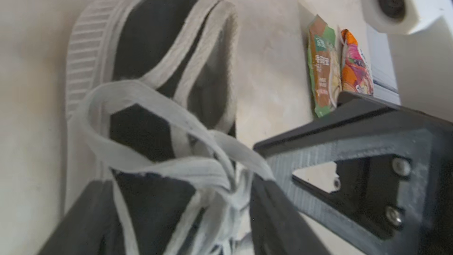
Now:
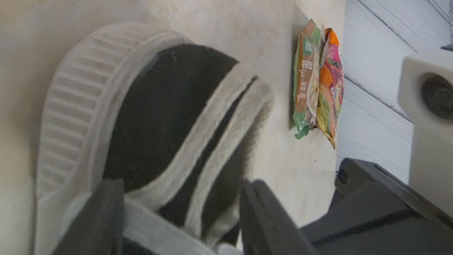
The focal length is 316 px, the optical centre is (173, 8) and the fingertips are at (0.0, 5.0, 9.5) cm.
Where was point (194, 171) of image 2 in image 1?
[179, 67]
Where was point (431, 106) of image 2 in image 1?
[387, 12]
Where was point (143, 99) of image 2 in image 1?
[137, 24]
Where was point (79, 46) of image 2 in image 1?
[90, 5]
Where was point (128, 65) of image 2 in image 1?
[124, 4]
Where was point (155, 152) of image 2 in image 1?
[149, 57]
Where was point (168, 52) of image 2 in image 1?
out of view
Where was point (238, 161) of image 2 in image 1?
[219, 68]
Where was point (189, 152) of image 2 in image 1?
[174, 55]
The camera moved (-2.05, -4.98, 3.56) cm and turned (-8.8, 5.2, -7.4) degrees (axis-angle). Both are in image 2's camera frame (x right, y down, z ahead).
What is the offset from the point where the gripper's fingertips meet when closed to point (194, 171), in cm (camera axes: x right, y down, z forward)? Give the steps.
Same point in image 1: (179, 67)
Lens distortion: small
Corrected for the turn = (179, 67) rotated by (8.8, -5.2, 7.4) degrees = (146, 16)
Disparity in y = 16 - 171 = -155 px
Pixels from centre = 16 - 8 = 8 px
Depth = (focal length * move down - pixels from centre * move ahead) / disparity = (316 * (-4.98) - 8 * 3.56) / (-155) = (-1573.68 - 28.48) / (-155) = -1602.16 / (-155) = 10.3 cm
Right of the camera: about 0.7 cm
Down from the camera: about 4.9 cm
From the fingertips = (right, down, depth) - fingertips = (0.7, 4.9, 10.3) - (0.0, 5.0, 9.5) = (0.7, -0.1, 0.8) cm
Would closing now pinch that exact spot? maybe
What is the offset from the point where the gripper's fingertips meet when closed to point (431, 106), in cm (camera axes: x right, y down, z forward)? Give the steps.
Same point in image 1: (387, 12)
Lens distortion: small
Corrected for the turn = (387, 12) rotated by (8.8, -5.2, 7.4) degrees = (349, -11)
Disparity in y = -11 - 106 = -117 px
Pixels from centre = -11 - 8 = -19 px
Depth = (focal length * move down - pixels from centre * move ahead) / disparity = (316 * (-4.98) - (-19) * 3.56) / (-117) = (-1573.68 - (-67.64)) / (-117) = -1506.04 / (-117) = 12.9 cm
Right of the camera: about 10.5 cm
Down from the camera: about 3.7 cm
From the fingertips = (right, down, depth) - fingertips = (10.5, 3.7, 12.9) - (0.0, 5.0, 9.5) = (10.5, -1.3, 3.4) cm
Would closing now pinch that exact spot? no
